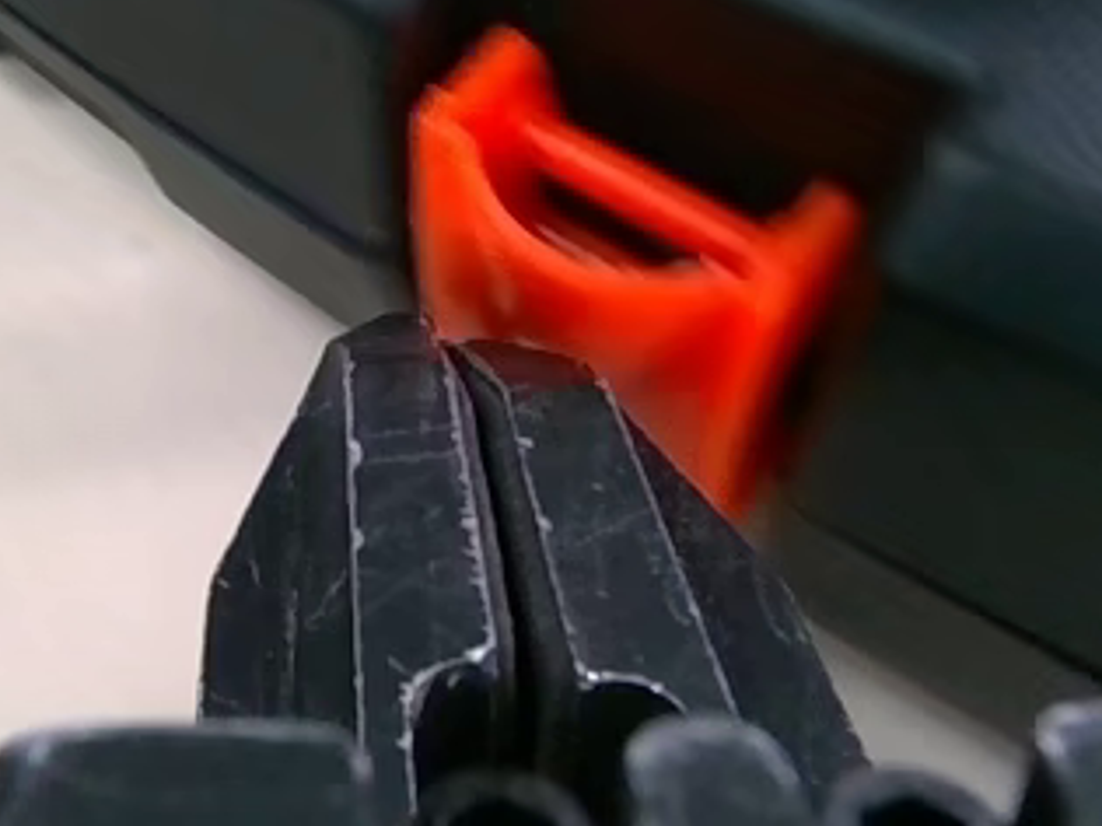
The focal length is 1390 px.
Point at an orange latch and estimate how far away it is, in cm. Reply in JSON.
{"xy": [554, 239], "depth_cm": 10.3}
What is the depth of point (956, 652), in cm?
10.5
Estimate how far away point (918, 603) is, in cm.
10.3
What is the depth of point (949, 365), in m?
0.08
